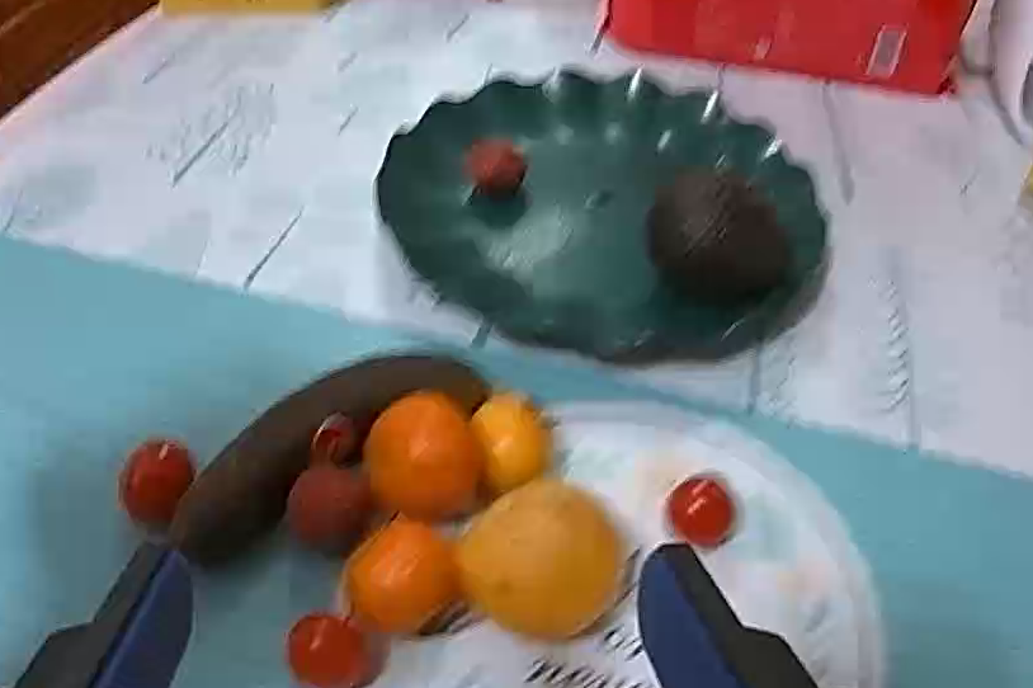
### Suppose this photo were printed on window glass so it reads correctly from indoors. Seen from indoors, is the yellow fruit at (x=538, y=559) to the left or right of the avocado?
Left

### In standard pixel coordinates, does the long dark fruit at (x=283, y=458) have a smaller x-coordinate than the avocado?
Yes

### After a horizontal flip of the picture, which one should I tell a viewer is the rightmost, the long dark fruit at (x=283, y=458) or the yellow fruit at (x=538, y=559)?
The long dark fruit

